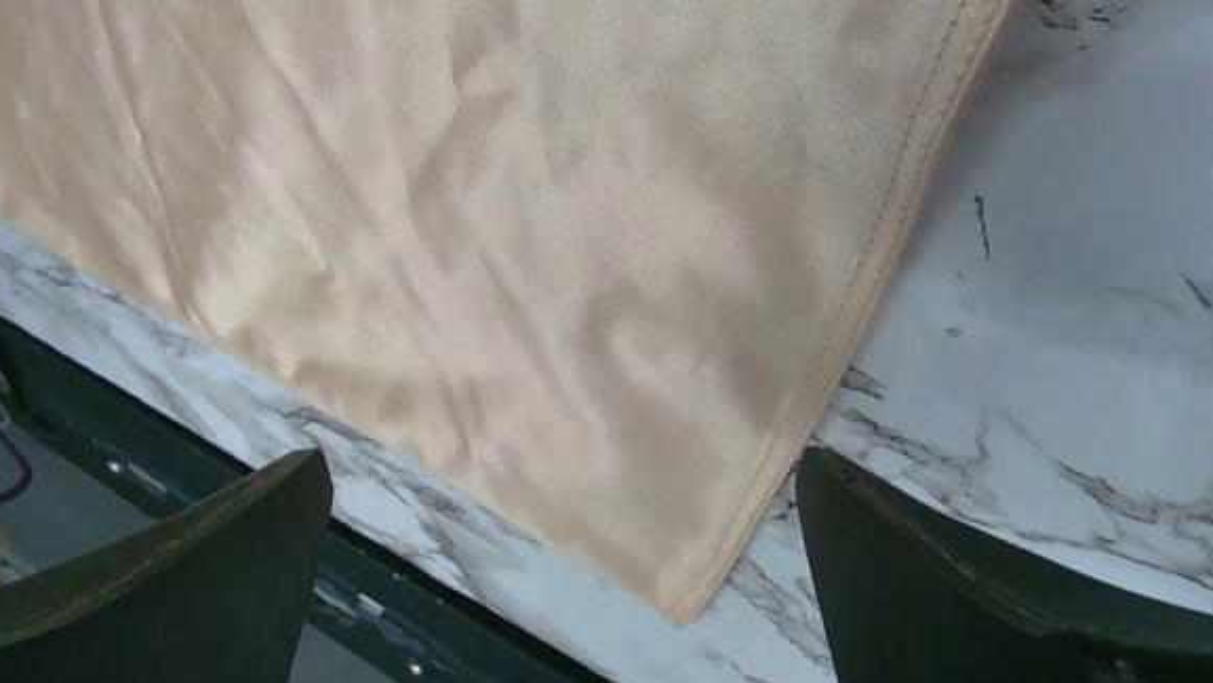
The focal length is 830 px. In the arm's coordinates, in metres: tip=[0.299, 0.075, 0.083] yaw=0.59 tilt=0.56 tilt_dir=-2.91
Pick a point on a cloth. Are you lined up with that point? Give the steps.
Cloth: pixel (533, 152)
Where the gripper would land: (714, 281)
Error right in the picture ≈ -0.049 m
Error up in the picture ≈ 0.022 m
Picture right, in the arm's axes = (cos(yaw), sin(yaw)) = (cos(0.59), sin(0.59)) = (0.831, 0.556)
Picture up, in the arm's axes = (-sin(yaw), cos(yaw)) = (-0.556, 0.831)
Move = error right × picture right + error up × picture up = -0.049 × (0.831, 0.556) + 0.022 × (-0.556, 0.831) = (-0.053, -0.009) m
Target = tip + move = (0.299, 0.075) + (-0.053, -0.009) = (0.246, 0.066) m
Distance to move = √((-0.053)² + (-0.009)²) = 0.054 m
Lined up (within 0.02 m)? 0.054 ≥ 0.02, so no
